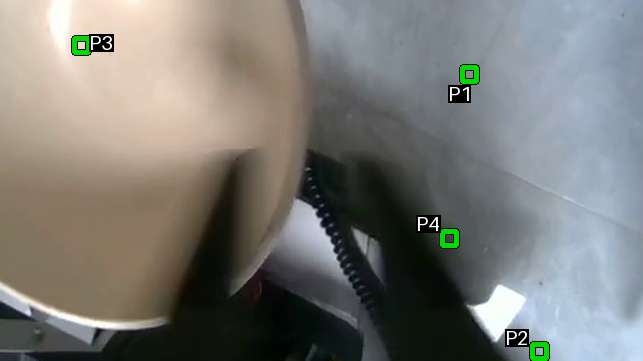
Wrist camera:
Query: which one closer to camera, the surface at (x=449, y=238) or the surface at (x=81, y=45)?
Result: That would be the surface at (x=81, y=45).
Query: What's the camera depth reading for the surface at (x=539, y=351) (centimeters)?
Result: Around 68.6 centimetres.
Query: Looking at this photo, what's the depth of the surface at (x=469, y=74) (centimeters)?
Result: The depth is 64.0 centimetres.
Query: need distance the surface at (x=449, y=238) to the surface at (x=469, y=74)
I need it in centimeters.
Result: Best guess: 22.6 centimetres.
